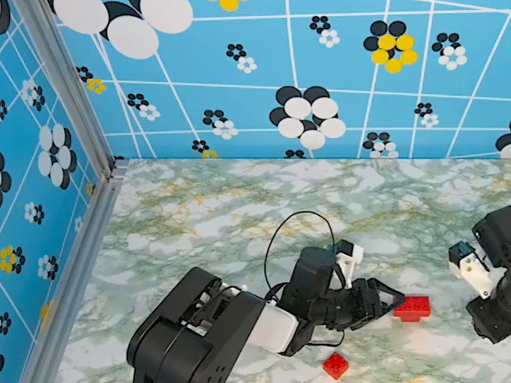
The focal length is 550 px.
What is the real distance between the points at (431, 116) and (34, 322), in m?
0.88
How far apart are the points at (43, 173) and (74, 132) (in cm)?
14.7
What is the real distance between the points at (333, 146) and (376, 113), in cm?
12.4
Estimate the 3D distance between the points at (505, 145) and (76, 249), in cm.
95.0
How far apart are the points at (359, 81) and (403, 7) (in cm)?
18.2
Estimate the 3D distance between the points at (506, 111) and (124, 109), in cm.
80.8
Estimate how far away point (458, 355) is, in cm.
94.4
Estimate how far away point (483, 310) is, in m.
0.78
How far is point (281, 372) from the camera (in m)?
0.93
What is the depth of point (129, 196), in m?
1.17
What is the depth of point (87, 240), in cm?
114.2
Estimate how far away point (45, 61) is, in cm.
101.8
